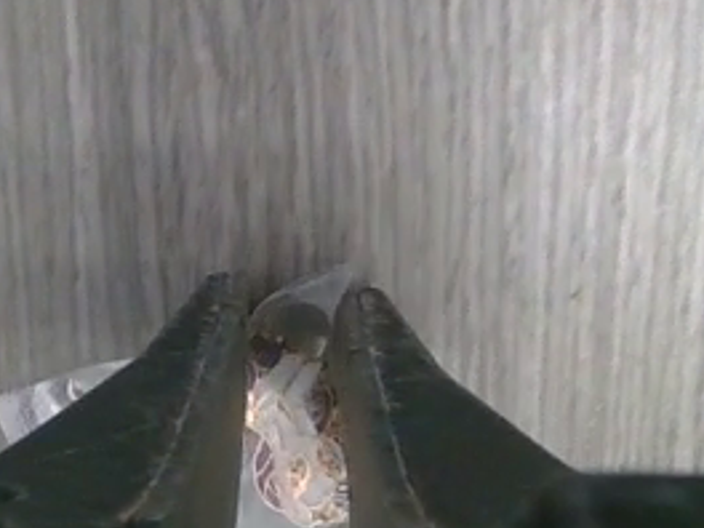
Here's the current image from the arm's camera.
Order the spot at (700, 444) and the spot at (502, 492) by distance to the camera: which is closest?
the spot at (502, 492)
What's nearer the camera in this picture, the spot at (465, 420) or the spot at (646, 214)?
the spot at (465, 420)
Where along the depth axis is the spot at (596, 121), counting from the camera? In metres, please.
0.144 m
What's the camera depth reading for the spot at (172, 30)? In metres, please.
0.140 m
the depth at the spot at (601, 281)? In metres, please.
0.151 m
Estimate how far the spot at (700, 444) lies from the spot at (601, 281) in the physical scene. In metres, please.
0.030 m
